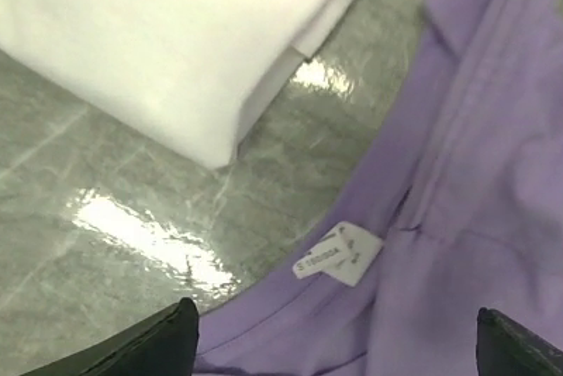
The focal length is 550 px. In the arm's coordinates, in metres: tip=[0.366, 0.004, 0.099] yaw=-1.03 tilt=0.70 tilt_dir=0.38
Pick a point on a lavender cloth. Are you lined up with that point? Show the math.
Lavender cloth: pixel (522, 186)
Going straight down, the gripper lands at: (317, 254)
Gap right in the picture ≈ 0.087 m
Gap up in the picture ≈ 0.028 m
Picture right, in the arm's axes = (cos(yaw), sin(yaw)) = (cos(-1.03), sin(-1.03)) = (0.515, -0.857)
Picture up, in the arm's axes = (-sin(yaw), cos(yaw)) = (0.857, 0.515)
Move = gap right × picture right + gap up × picture up = 0.087 × (0.515, -0.857) + 0.028 × (0.857, 0.515) = (0.069, -0.060) m
New position = tip + move = (0.366, 0.004) + (0.069, -0.060) = (0.435, -0.056) m
Length of the move = √(0.069² + (-0.060)²) = 0.091 m
Lined up (within 0.02 m)? 0.091 ≥ 0.02, so no
